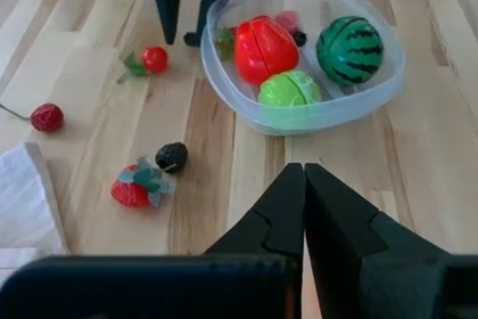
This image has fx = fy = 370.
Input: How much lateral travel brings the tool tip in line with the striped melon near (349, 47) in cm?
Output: 5.1 cm to the right.
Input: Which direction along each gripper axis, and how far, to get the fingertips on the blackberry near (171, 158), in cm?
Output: 9.4 cm to the left, 7.5 cm down, 16.8 cm forward.
